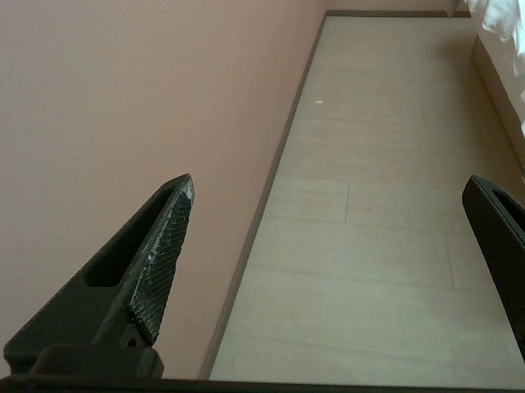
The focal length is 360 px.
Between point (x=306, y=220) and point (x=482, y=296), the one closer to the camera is point (x=482, y=296).
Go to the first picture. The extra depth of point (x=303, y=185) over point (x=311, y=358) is 38.9 centimetres.
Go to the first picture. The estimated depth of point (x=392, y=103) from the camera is 145.4 centimetres.
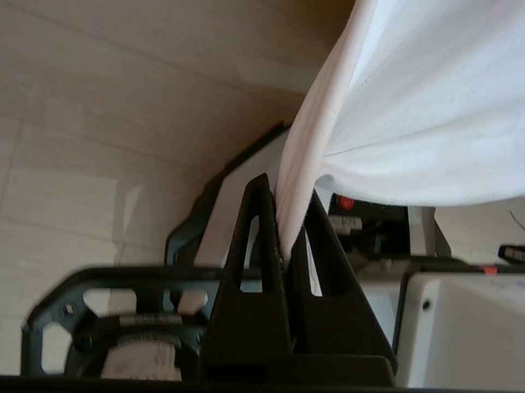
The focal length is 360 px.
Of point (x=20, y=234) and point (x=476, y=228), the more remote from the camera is point (x=476, y=228).
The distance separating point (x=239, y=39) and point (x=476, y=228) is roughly 84.5 centimetres.
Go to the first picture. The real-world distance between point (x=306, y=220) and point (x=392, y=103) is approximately 74.6 centimetres.
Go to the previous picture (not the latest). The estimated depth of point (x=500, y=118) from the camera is 130.9 centimetres.
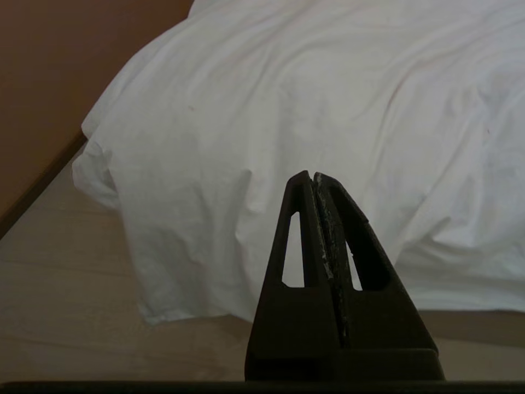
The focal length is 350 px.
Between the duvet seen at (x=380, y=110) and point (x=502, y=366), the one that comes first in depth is the duvet seen at (x=380, y=110).
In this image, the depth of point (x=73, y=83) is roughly 126.2 centimetres.
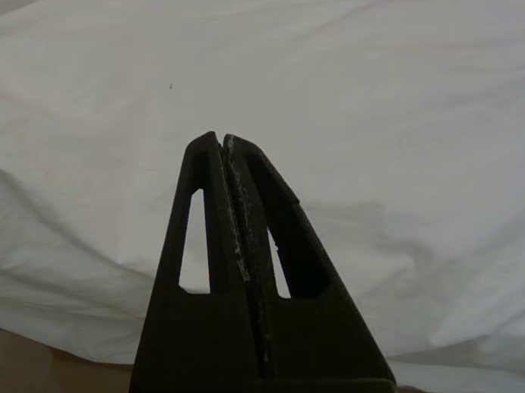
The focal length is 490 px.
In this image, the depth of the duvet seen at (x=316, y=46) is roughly 35.6 centimetres.
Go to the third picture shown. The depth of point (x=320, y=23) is 41.6 centimetres.
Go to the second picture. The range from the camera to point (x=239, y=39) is 74.9 centimetres.
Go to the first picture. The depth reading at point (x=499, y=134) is 124.6 centimetres.
